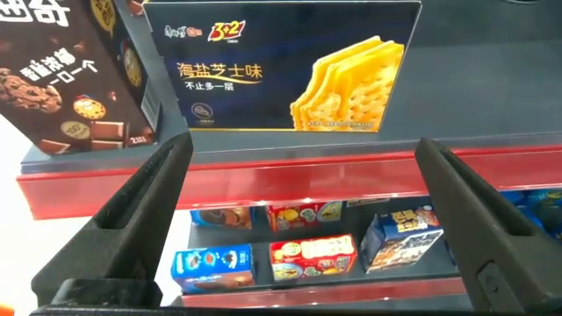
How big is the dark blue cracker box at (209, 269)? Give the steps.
Real size ≈ 14.0 cm
Edges: (171, 273), (252, 265)
Size in pixels = √((252 - 171)² + (273 - 265)²) = 81 px
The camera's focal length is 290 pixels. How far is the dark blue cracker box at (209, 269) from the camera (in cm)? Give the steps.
Distance = focal length × real size / size in pixels = 290 × 14.0 / 81 = 50.1 cm
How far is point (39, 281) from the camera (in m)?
0.064
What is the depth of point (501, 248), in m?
0.074
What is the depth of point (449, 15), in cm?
36.0
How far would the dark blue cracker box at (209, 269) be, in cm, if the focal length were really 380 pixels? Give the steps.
Distance = focal length × real size / size in pixels = 380 × 14.0 / 81 = 65.7 cm
